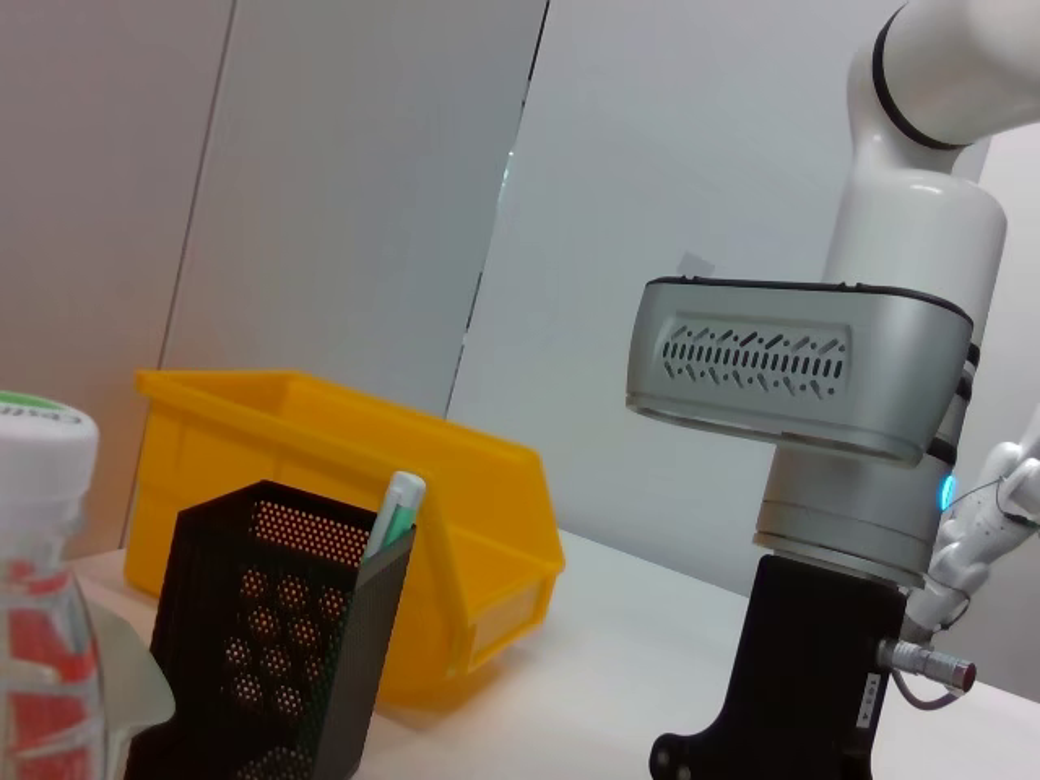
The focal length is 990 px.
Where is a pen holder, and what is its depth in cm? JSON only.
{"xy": [277, 650], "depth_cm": 35.7}
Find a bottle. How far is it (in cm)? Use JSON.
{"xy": [41, 537], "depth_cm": 17.5}
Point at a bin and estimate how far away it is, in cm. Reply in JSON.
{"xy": [472, 537], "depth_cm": 59.7}
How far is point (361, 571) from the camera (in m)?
0.35
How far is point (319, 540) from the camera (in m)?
0.42
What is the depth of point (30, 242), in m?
0.49
